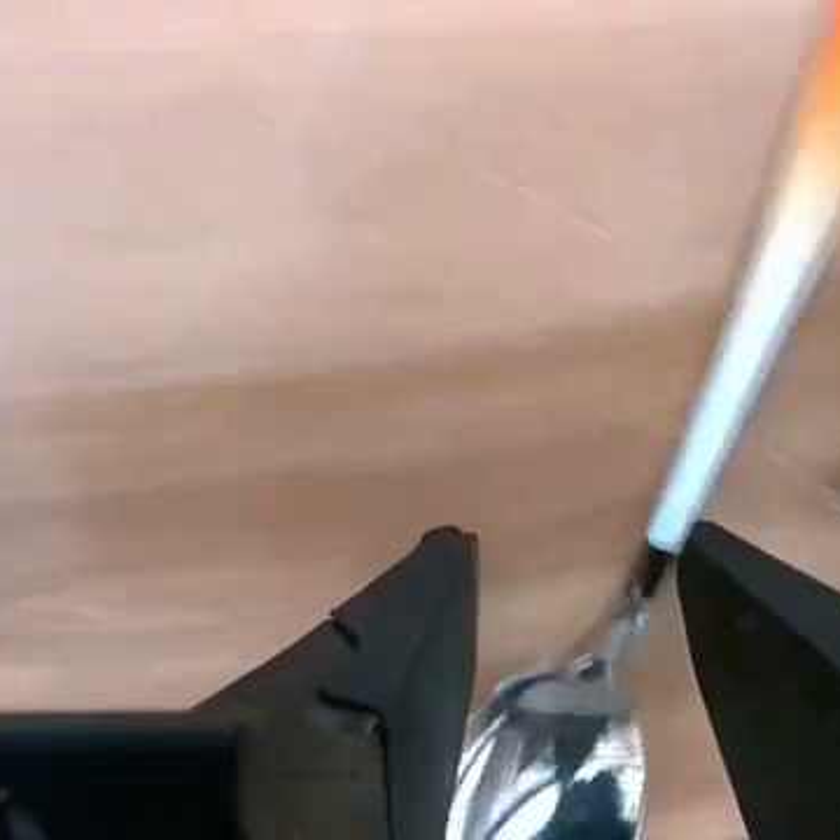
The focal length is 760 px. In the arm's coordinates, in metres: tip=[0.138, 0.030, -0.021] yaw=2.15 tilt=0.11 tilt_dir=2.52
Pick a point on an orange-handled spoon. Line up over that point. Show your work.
Orange-handled spoon: at (715, 421)
Spot straight below the gripper: (585, 551)
Error right in the image ≈ 0.017 m
Error up in the image ≈ 0.020 m
Image right, in the arm's axes = (cos(yaw), sin(yaw)) = (cos(2.15), sin(2.15)) = (-0.547, 0.837)
Image up, in the arm's axes = (-sin(yaw), cos(yaw)) = (-0.837, -0.547)
Move = error right × image right + error up × image up = 0.017 × (-0.547, 0.837) + 0.020 × (-0.837, -0.547) = (-0.026, 0.003) m
Goal = tip + move = (0.138, 0.030) + (-0.026, 0.003) = (0.112, 0.033) m
Distance to move = √((-0.026)² + 0.003²) = 0.026 m
Lined up to begin with (within 0.02 m)? 0.026 ≥ 0.02, so no
